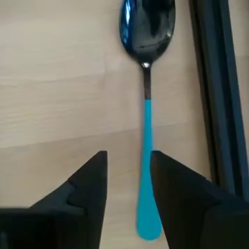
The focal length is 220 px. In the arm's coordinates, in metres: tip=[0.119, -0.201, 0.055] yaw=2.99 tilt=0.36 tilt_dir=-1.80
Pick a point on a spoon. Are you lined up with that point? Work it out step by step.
Spoon: at (147, 104)
Spot straight below the gripper: (121, 146)
Error right in the picture ≈ 0.022 m
Error up in the picture ≈ 0.036 m
Picture right, in the arm's axes = (cos(yaw), sin(yaw)) = (cos(2.99), sin(2.99)) = (-0.989, 0.151)
Picture up, in the arm's axes = (-sin(yaw), cos(yaw)) = (-0.151, -0.989)
Move = error right × picture right + error up × picture up = 0.022 × (-0.989, 0.151) + 0.036 × (-0.151, -0.989) = (-0.027, -0.032) m
Goal = tip + move = (0.119, -0.201) + (-0.027, -0.032) = (0.092, -0.233) m
Length of the move = √((-0.027)² + (-0.032)²) = 0.042 m
Lined up (within 0.02 m)? 0.042 ≥ 0.02, so no
